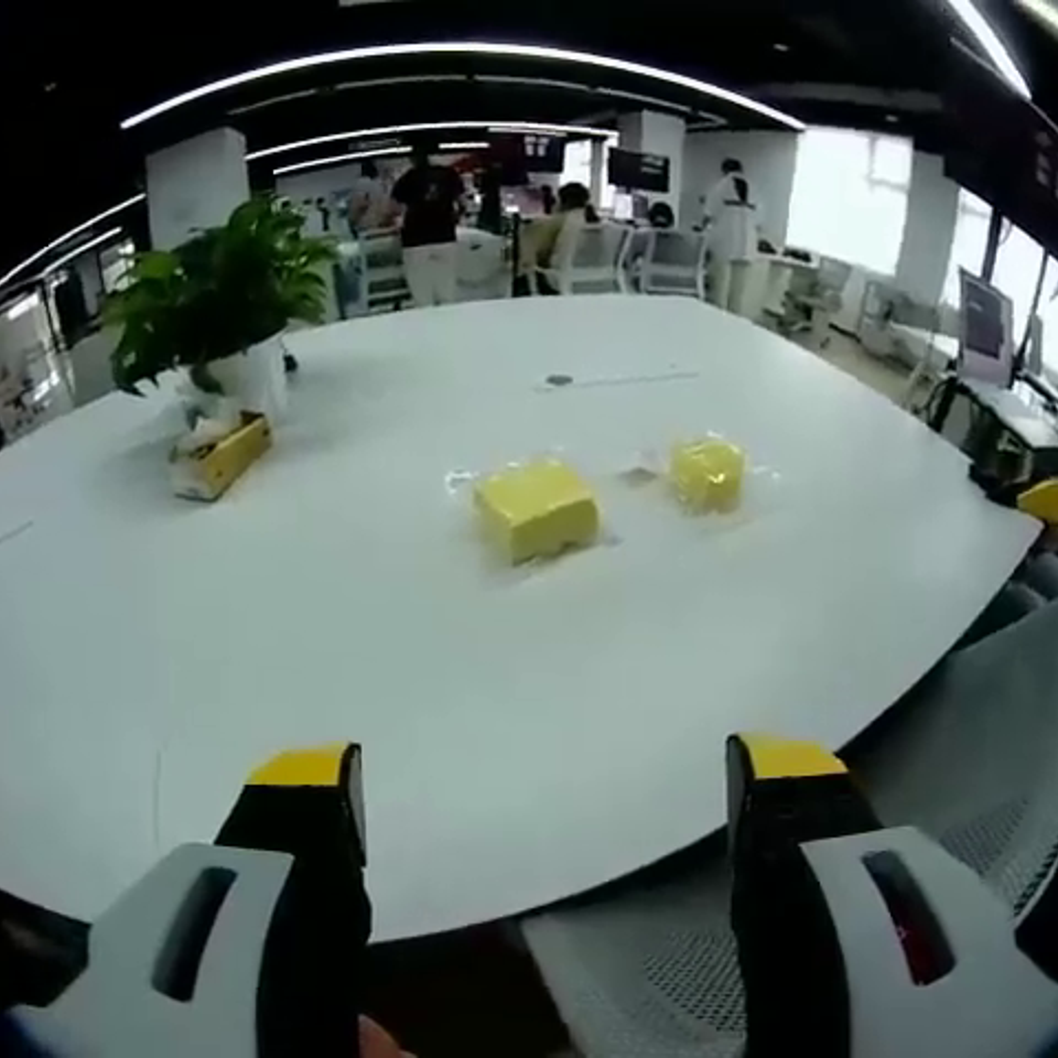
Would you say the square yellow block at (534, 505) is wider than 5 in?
no
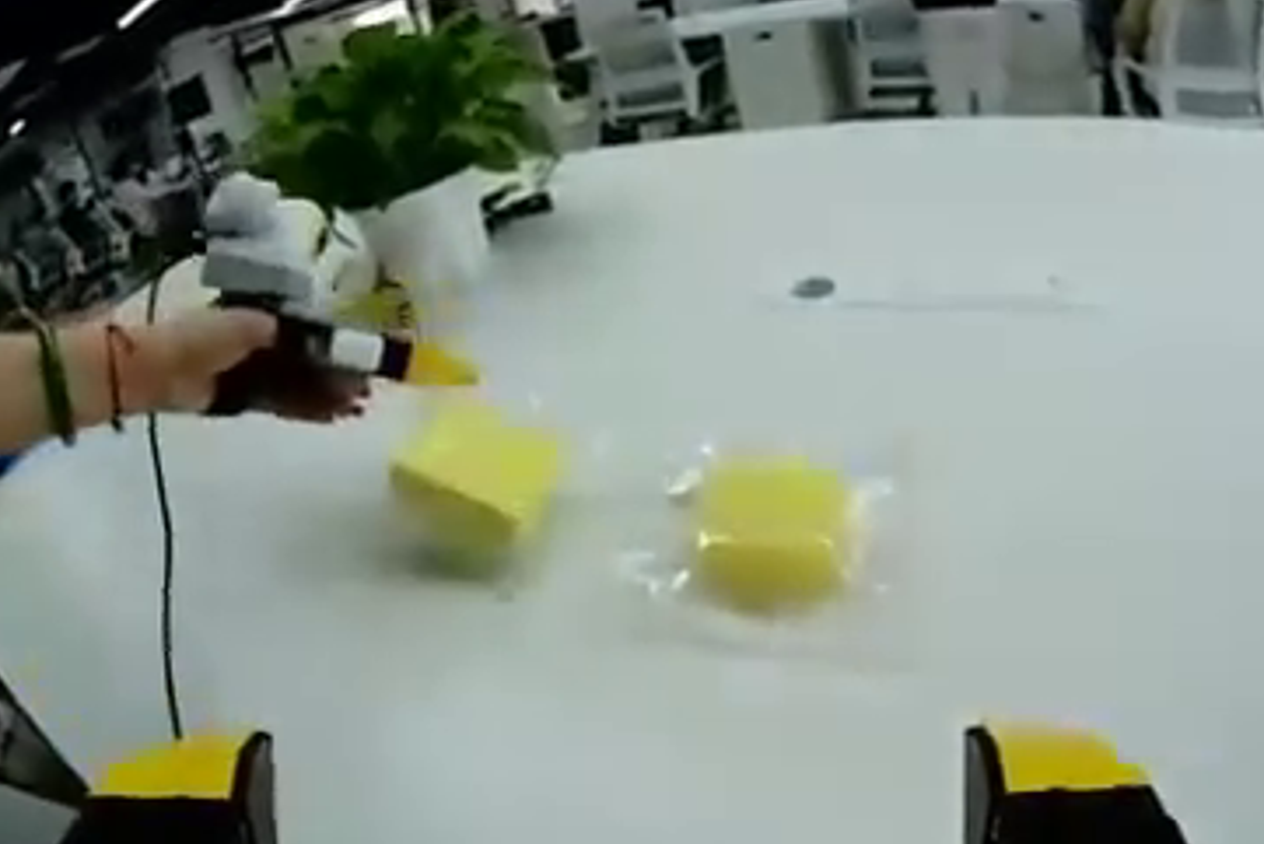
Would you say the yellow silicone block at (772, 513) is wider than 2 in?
yes
